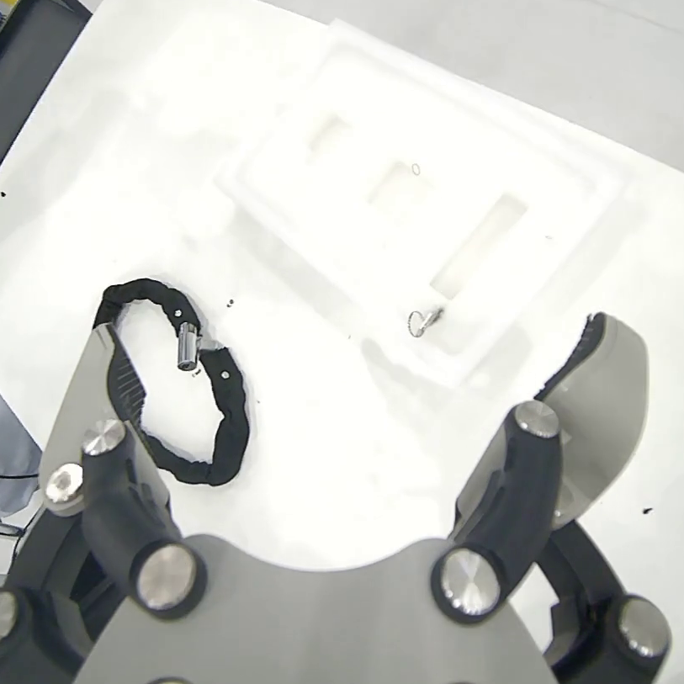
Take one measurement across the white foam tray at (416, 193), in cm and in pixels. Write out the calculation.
Actual size: about 20.5 cm
Edges: (338, 288), (487, 92)
Size in pixels = sqrt((487 - 338)^2 + (288 - 92)^2) = 246 px
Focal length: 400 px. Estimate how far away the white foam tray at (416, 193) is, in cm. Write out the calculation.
Depth = focal length * actual size / size in pixels = 400 * 20.5 / 246 = 33.3 cm
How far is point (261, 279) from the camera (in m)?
0.41
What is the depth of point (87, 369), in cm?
10.3
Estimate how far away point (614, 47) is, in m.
0.91
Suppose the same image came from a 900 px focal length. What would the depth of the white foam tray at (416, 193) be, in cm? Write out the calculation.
Depth = focal length * actual size / size in pixels = 900 * 20.5 / 246 = 75.0 cm
